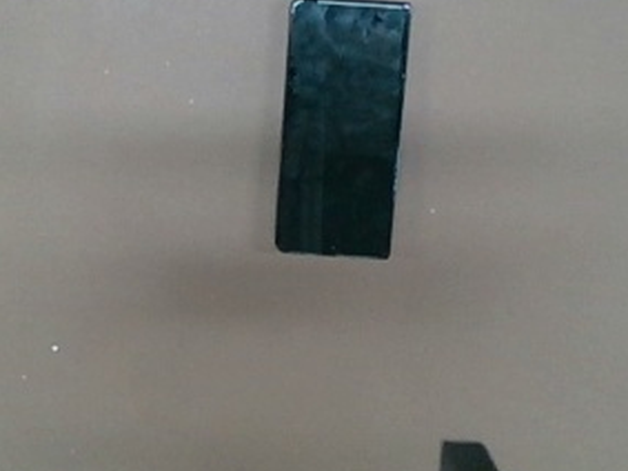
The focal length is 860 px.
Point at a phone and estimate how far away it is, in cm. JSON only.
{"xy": [347, 54], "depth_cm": 51.2}
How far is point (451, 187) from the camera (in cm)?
53.3
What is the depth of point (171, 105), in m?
0.526
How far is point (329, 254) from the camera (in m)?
0.535
